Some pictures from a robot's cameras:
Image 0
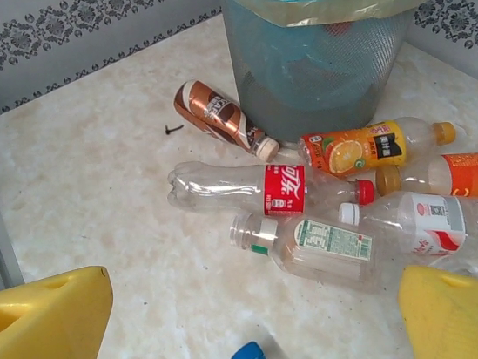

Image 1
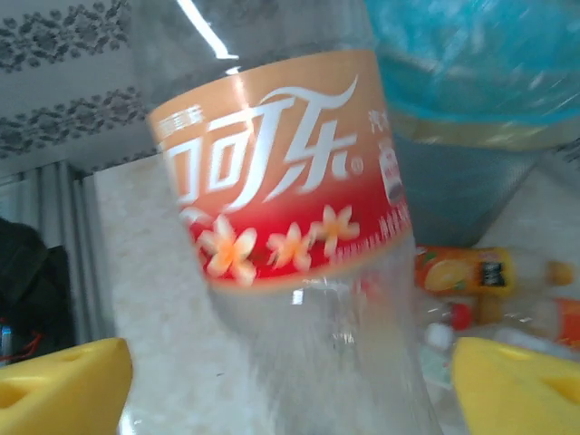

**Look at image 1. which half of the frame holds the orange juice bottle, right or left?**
right

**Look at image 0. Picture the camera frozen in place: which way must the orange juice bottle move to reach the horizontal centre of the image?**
left

